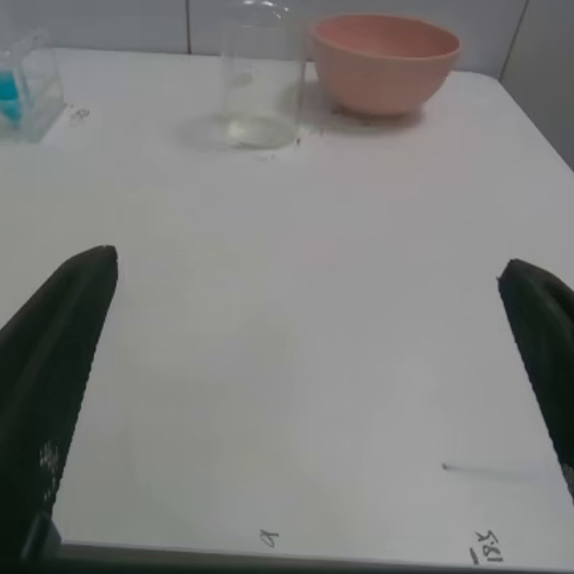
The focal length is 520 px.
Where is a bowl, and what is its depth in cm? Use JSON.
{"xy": [401, 80], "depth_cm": 47.1}
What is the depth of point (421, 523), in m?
0.222
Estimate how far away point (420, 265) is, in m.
0.356
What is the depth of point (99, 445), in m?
0.245
